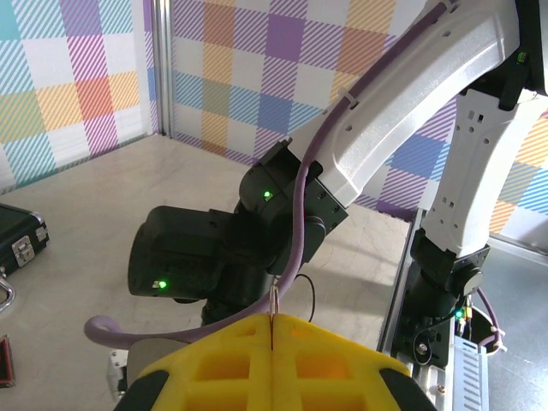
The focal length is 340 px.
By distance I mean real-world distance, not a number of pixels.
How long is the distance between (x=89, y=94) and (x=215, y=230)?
682 mm

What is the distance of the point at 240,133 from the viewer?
921 millimetres

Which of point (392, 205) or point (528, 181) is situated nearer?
point (528, 181)

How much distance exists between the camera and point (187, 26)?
2.789ft

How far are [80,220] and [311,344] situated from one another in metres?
0.628

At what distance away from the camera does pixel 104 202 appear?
0.651 metres

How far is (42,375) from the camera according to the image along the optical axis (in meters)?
0.369

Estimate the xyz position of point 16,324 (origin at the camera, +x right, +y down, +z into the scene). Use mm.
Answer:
(-315, 147, 415)

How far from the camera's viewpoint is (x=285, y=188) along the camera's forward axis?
254 mm

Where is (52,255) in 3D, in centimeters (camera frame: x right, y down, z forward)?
(-33.6, 7.6, 51.8)

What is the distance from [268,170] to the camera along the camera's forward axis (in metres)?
0.269

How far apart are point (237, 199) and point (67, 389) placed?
1.454 feet

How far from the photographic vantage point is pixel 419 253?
1.514ft

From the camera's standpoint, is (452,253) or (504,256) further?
(504,256)

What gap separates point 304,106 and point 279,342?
78.3cm

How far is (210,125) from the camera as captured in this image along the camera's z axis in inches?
37.64

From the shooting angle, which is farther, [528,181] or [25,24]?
[528,181]
